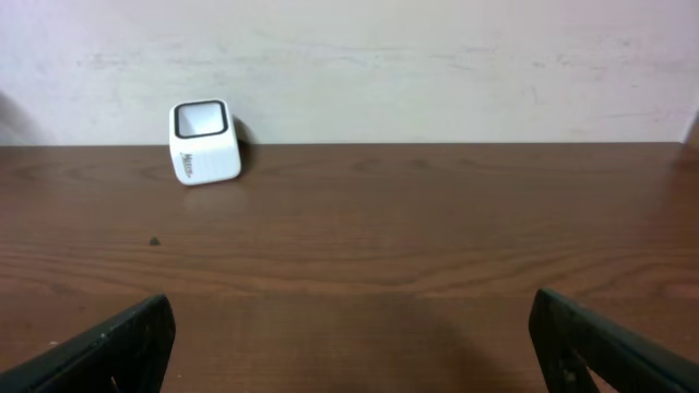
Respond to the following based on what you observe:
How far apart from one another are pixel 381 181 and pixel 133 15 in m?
0.440

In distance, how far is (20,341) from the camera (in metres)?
0.281

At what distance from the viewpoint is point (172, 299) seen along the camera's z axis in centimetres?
31.5

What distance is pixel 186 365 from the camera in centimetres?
26.0

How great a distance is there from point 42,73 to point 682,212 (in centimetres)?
93.4

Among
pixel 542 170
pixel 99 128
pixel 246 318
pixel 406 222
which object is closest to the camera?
pixel 246 318

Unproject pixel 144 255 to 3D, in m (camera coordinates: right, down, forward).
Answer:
(-0.210, 0.064, 0.367)

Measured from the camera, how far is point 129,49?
1.785 feet

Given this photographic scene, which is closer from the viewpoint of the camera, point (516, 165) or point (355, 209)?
point (355, 209)

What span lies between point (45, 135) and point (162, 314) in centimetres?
73.8

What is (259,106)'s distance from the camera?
1.908 ft

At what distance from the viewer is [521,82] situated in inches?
21.45

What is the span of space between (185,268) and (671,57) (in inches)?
28.25

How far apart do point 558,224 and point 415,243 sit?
0.171m

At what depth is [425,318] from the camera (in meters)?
0.294

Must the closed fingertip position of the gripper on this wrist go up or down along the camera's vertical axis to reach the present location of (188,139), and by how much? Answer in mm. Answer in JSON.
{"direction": "up", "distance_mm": 109}

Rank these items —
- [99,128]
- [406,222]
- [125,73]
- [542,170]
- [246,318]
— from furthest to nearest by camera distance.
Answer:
1. [99,128]
2. [125,73]
3. [542,170]
4. [406,222]
5. [246,318]

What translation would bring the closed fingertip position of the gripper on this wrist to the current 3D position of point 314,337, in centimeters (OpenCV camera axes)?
(-2.5, 7.8, 18.5)

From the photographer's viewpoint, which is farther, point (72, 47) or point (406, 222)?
point (72, 47)

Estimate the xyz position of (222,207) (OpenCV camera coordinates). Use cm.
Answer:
(-15.5, 1.6, 44.2)

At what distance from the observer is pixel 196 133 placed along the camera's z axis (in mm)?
489

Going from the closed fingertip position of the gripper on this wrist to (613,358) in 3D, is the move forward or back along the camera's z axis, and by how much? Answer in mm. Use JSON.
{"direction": "back", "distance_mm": 27}

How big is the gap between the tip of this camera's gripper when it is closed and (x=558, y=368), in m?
0.053

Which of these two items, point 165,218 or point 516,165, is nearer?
point 165,218

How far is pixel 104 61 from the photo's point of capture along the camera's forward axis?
1.819ft

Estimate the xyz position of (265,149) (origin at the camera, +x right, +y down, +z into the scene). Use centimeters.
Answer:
(-13.5, -7.8, 59.8)

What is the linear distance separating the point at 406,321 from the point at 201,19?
50.2 centimetres
